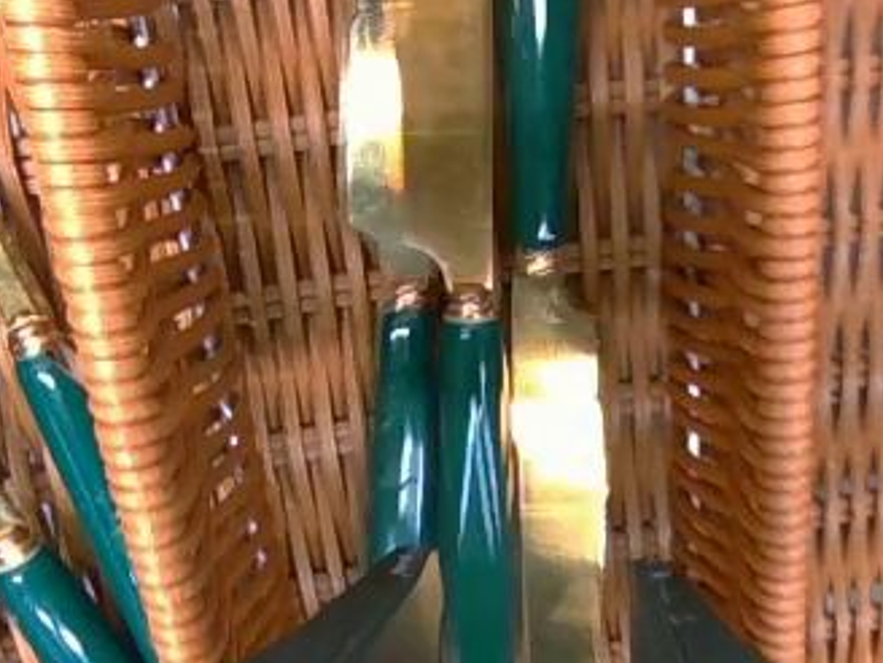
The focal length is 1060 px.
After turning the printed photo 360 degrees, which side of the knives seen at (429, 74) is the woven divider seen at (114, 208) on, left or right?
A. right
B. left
B. left
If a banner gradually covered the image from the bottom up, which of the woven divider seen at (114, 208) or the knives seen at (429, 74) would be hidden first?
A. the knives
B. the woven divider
B. the woven divider
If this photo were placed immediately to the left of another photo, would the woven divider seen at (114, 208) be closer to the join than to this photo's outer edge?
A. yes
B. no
B. no
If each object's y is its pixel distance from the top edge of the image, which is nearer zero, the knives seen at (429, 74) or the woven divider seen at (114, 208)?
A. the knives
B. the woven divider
A. the knives
